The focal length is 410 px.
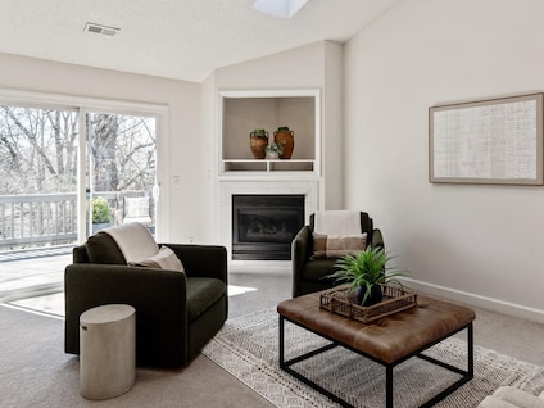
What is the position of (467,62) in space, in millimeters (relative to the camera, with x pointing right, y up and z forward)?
(1804, 1310, 3723)

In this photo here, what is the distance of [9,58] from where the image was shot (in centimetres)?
392

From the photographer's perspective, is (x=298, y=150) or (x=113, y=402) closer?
(x=113, y=402)

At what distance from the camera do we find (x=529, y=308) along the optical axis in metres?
3.48

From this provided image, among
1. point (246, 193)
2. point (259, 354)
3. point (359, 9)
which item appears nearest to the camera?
point (259, 354)

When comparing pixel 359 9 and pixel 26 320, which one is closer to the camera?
pixel 26 320

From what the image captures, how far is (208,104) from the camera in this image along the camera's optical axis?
5.18 m

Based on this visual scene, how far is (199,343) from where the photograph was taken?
2848 millimetres

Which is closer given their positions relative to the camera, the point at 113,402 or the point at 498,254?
the point at 113,402

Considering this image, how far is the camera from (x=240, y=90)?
492 centimetres

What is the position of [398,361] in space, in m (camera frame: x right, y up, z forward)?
(0.59, -0.74, 1.97)

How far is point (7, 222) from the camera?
412cm

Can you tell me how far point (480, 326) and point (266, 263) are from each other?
239 centimetres

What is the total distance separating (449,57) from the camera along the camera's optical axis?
12.6ft

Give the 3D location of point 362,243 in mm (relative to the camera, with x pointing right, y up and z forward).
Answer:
(854, -363, 3899)

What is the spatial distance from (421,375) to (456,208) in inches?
74.4

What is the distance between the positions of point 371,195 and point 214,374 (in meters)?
2.80

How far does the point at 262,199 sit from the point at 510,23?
9.99 feet

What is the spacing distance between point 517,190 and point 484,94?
2.95 ft

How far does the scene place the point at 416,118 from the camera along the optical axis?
13.7 ft

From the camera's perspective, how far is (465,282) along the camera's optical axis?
391cm

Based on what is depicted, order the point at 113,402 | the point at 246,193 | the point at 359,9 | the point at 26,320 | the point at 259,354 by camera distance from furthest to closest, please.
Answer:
the point at 246,193 → the point at 359,9 → the point at 26,320 → the point at 259,354 → the point at 113,402

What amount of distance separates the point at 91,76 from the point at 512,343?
15.2 ft
